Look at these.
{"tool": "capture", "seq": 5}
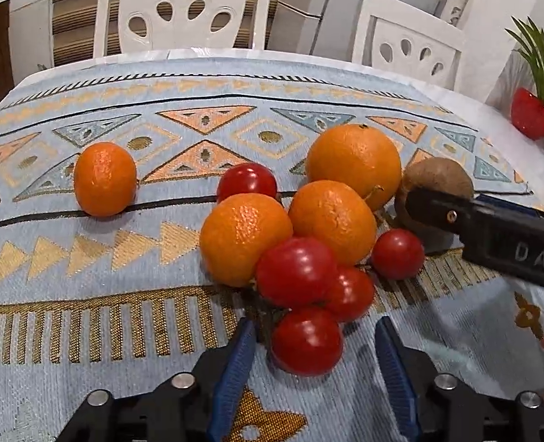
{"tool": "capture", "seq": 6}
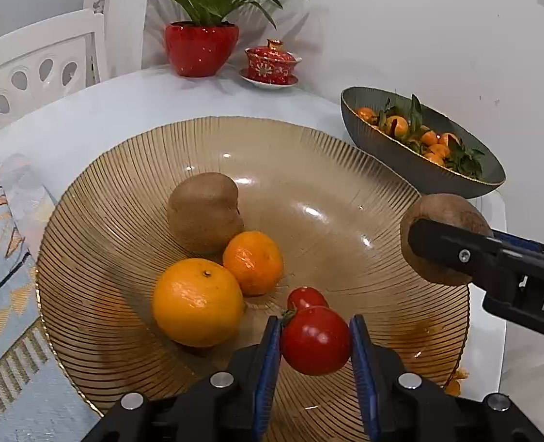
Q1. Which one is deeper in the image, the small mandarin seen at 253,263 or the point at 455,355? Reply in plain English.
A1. The small mandarin seen at 253,263.

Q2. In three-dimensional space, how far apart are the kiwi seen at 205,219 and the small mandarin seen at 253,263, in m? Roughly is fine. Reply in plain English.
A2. I get 0.05 meters.

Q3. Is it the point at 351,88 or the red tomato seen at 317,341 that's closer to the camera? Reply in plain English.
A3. The red tomato seen at 317,341 is in front.

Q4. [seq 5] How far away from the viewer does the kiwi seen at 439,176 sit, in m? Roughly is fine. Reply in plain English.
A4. Around 0.15 meters.

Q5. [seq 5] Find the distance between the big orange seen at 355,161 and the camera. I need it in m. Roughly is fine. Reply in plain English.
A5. I'd estimate 0.15 meters.

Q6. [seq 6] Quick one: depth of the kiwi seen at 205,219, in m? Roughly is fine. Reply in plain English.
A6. 0.21 meters, roughly.

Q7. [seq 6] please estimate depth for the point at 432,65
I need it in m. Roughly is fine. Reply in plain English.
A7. 0.43 meters.

